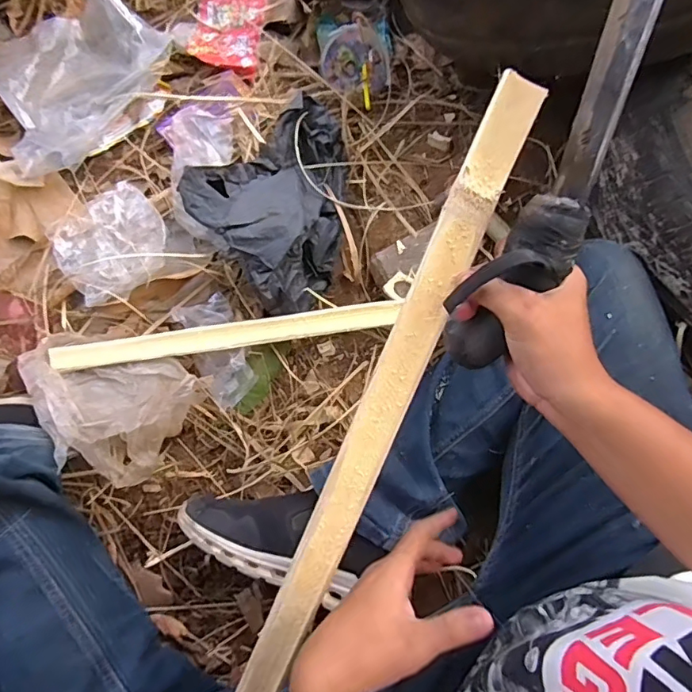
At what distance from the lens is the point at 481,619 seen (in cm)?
32.0

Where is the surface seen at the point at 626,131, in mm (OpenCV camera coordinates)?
(283, -216, 508)

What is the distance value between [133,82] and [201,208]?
0.277 m

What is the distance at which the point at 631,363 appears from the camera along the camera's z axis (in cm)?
48.5

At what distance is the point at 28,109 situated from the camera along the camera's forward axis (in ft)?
2.379

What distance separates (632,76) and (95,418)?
1.938 feet

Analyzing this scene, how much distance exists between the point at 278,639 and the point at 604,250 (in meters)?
0.460

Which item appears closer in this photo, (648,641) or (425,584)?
(648,641)

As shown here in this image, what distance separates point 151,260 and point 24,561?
1.142ft

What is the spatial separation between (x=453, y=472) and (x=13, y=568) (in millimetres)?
454

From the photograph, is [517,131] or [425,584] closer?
[517,131]

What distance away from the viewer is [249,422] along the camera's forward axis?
2.097 feet

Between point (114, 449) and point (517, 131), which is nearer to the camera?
point (517, 131)

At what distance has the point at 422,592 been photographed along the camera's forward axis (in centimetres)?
59.9

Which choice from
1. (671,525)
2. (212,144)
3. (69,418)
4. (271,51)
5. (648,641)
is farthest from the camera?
(271,51)

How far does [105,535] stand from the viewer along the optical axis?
62.8cm

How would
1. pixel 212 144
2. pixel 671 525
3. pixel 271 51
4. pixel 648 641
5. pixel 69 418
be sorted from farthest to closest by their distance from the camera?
pixel 271 51
pixel 212 144
pixel 69 418
pixel 671 525
pixel 648 641

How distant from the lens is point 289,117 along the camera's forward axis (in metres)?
0.659

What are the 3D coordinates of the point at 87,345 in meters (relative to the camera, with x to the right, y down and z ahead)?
(-0.313, -0.001, 0.642)

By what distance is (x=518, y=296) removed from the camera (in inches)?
12.58

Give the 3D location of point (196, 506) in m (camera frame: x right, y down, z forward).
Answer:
(-0.165, 0.177, 0.583)

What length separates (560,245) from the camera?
31.0 cm

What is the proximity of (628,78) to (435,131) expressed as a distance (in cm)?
44.0
